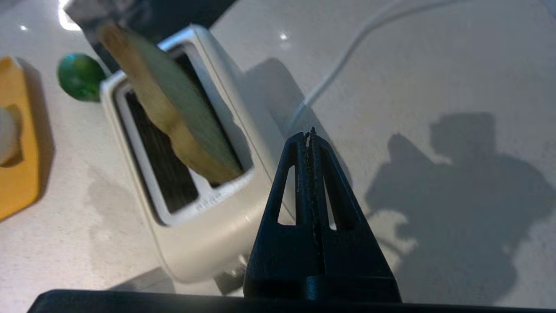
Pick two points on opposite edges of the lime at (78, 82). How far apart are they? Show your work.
Actual size ≈ 7.1 cm
Edges: (74, 98), (86, 55)
Size in pixels = sqrt((86 - 74)^2 + (98 - 55)^2) = 45 px
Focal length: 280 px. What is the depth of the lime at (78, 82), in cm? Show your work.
Distance = focal length * actual size / size in pixels = 280 * 7.1 / 45 = 44.2 cm
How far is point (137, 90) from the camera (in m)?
0.185
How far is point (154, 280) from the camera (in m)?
0.397
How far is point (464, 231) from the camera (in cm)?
32.7
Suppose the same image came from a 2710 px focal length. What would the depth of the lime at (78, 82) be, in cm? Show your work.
Distance = focal length * actual size / size in pixels = 2710 * 7.1 / 45 = 427.6 cm
